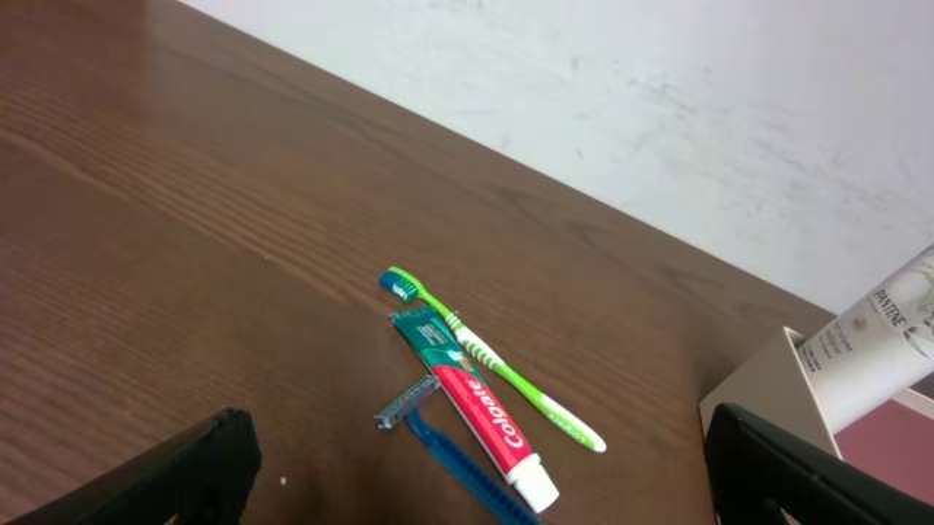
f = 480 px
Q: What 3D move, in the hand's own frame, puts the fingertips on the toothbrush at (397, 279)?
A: left: 2.0 in, then down: 3.3 in, then forward: 8.8 in
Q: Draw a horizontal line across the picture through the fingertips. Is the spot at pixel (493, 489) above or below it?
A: below
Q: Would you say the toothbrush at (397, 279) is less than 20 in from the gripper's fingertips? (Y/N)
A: Y
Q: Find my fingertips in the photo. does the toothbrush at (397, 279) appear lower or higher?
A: higher
